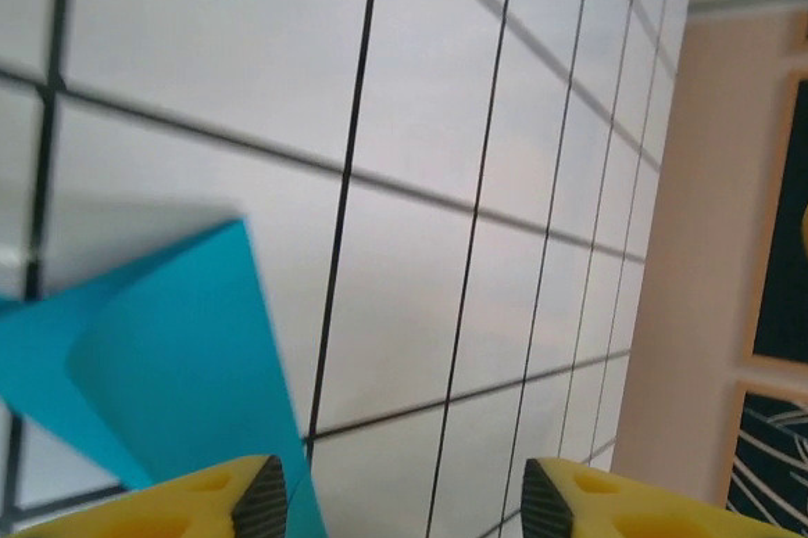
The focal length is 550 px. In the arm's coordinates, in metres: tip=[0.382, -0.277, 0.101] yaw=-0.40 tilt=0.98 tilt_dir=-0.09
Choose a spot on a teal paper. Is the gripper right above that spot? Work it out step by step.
Teal paper: pixel (146, 365)
Going straight down, the gripper lands at: (126, 370)
Gap right in the image: about 0.005 m
Gap up in the image: about 0.000 m
Image right, in the arm's axes = (cos(yaw), sin(yaw)) = (cos(-0.40), sin(-0.40)) = (0.921, -0.389)
Image up, in the arm's axes = (-sin(yaw), cos(yaw)) = (0.389, 0.921)
Move = gap right * image right + gap up * image up = 0.005 * (0.921, -0.389) + 0.000 * (0.389, 0.921) = (0.005, -0.002) m
Target = tip + move = (0.382, -0.277) + (0.005, -0.002) = (0.387, -0.279) m
Length of the move = sqrt(0.005^2 + (-0.002)^2) = 0.005 m
Lined up (within 0.02 m)? 0.005 < 0.02, so yes
